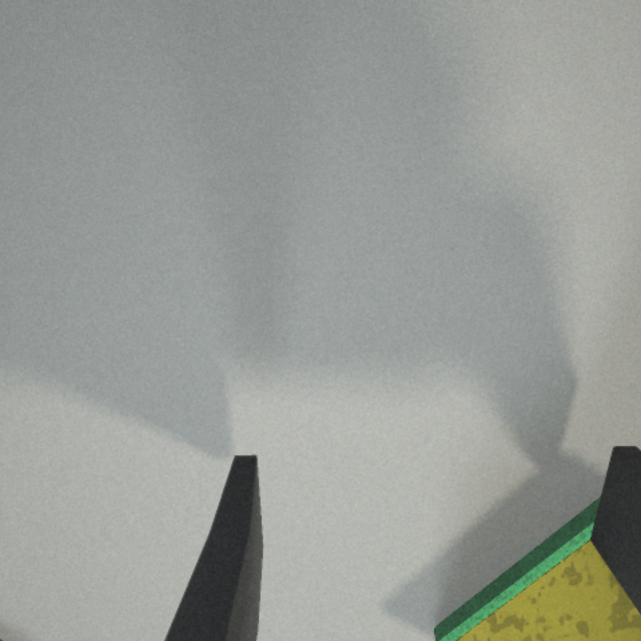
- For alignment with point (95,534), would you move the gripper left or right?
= left
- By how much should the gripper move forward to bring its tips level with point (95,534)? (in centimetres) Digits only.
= 2.3
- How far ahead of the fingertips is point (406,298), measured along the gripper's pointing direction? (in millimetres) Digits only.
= 16
